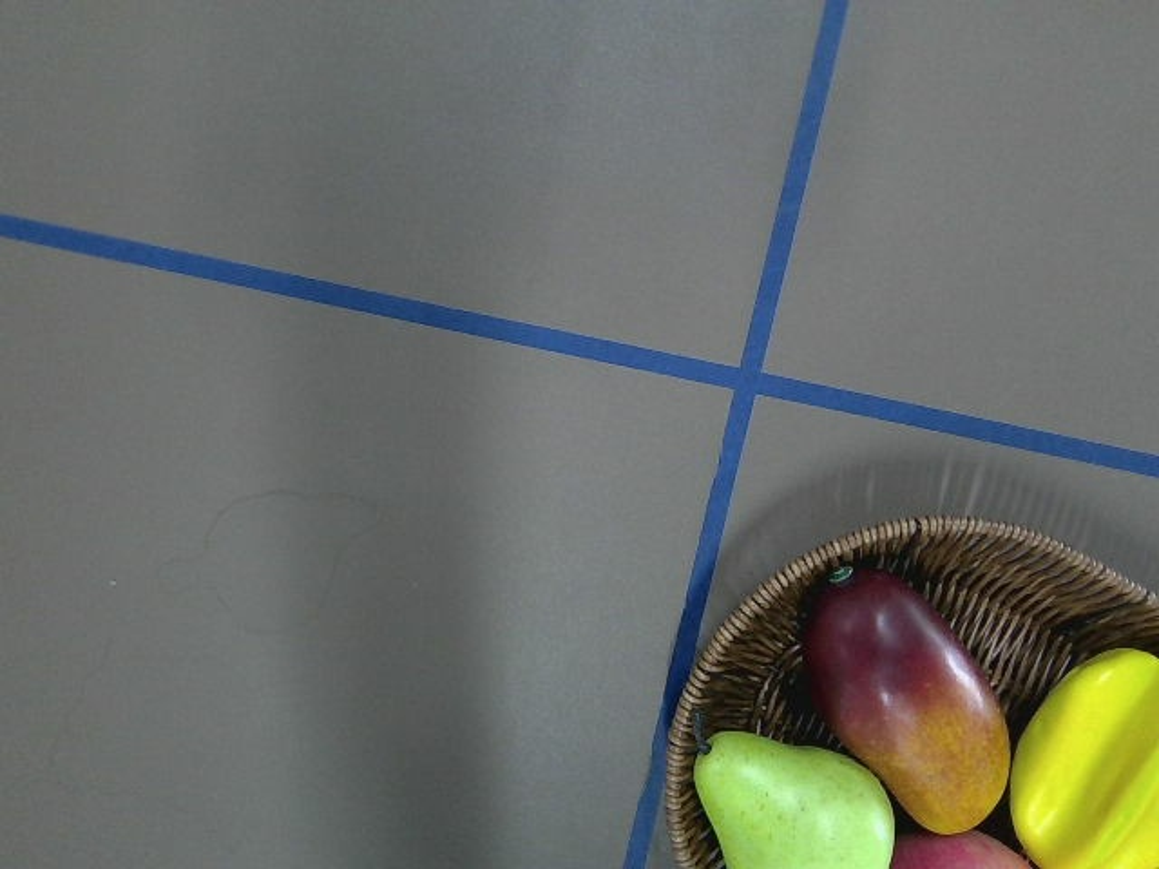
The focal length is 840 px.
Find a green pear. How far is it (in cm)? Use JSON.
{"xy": [786, 806], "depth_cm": 33.1}
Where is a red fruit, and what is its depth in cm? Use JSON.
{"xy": [902, 696], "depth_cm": 33.5}
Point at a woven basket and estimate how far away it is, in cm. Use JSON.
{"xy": [1033, 605], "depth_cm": 38.1}
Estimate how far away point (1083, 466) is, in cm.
38.8
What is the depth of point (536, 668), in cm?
39.6
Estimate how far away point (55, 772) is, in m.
0.398
